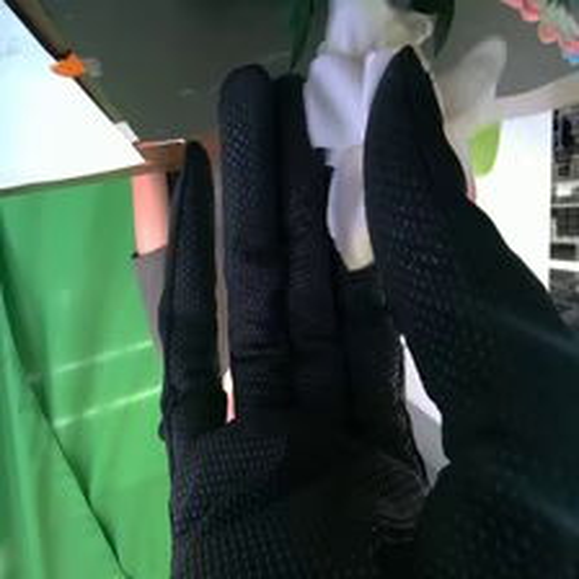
please estimate depth for the spot at (27,226)
Give it in inches. A rough figure will do. Return JSON. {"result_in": 42}
How far is the spot at (32,223) from me, looking through this camera in inches? A rough figure will do. Return JSON. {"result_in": 42}
Which object has the greater depth, the spot at (55,34) or the spot at (9,365)? Return JSON. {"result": "spot at (9,365)"}
Looking at this photo, what's the depth of the spot at (117,205) in inches? A rough figure will do. Return JSON. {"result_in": 45}
What's the range from the camera to the spot at (9,213) in inches? A rough figure will do. Return JSON. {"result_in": 41}
